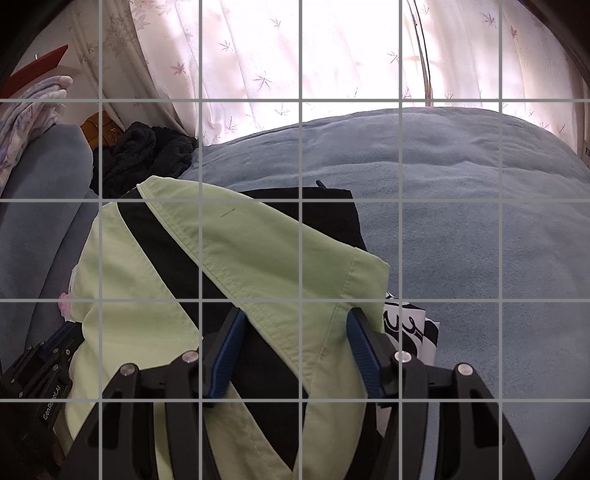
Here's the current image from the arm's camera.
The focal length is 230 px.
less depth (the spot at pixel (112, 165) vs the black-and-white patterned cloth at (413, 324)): black-and-white patterned cloth at (413, 324)
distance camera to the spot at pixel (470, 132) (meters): 0.39
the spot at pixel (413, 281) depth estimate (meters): 0.22
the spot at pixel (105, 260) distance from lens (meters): 0.13
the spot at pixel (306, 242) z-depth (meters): 0.12
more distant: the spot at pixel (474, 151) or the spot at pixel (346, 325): spot at pixel (474, 151)
